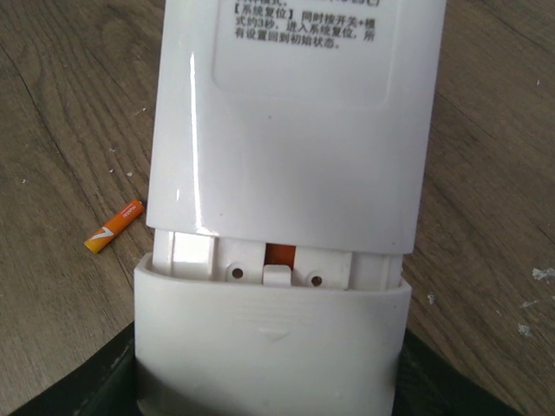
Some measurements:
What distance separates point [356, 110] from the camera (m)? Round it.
roughly 0.07 m

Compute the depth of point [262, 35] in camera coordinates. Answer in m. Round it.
roughly 0.06 m

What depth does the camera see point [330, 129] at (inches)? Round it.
roughly 3 in

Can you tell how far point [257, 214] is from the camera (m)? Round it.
roughly 0.07 m

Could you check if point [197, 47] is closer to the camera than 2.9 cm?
no

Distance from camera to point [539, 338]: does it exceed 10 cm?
yes

